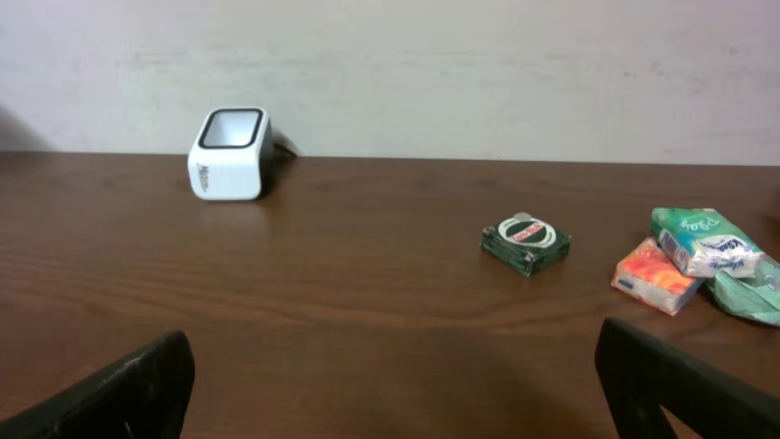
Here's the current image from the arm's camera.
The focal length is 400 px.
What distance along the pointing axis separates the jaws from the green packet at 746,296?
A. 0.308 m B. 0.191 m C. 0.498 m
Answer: B.
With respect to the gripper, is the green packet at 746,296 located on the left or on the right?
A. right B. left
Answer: A.
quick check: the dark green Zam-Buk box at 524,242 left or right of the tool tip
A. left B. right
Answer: B.
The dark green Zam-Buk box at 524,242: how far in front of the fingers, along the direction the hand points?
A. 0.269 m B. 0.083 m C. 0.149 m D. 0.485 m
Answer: A.
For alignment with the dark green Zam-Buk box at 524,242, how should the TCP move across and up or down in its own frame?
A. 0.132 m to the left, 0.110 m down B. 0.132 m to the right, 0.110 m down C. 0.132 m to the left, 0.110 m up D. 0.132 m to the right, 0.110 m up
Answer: B.
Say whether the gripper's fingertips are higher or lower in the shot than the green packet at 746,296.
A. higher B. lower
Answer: B.
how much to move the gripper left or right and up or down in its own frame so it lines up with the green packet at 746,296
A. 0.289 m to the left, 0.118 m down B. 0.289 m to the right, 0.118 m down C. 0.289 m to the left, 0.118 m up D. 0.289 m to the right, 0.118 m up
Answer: B.
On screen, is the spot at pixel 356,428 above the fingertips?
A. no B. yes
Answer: A.
